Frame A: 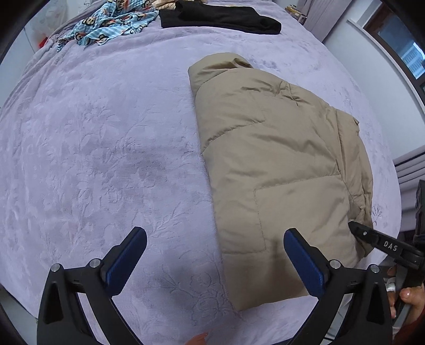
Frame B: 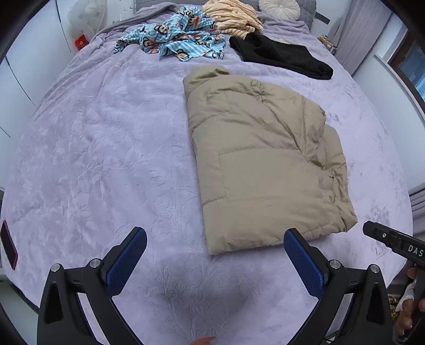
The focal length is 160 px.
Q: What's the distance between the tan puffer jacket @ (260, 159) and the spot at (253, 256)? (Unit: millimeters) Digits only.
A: 167
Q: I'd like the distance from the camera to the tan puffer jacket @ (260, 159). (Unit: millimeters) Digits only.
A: 231
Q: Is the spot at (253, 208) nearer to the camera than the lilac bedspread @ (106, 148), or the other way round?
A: spot at (253, 208)
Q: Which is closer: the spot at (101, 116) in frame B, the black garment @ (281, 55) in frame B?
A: spot at (101, 116) in frame B
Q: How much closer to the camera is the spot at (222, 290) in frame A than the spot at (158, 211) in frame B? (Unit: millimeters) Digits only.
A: 73
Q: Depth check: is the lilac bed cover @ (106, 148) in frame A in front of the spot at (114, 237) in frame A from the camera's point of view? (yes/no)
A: No
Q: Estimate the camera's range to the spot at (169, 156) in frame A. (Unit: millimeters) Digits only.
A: 249
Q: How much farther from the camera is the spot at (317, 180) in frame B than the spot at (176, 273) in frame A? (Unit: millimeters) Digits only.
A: 41
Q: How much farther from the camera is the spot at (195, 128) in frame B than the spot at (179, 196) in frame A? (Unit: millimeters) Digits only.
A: 36
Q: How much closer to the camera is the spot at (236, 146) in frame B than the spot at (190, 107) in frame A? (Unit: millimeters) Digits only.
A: 44
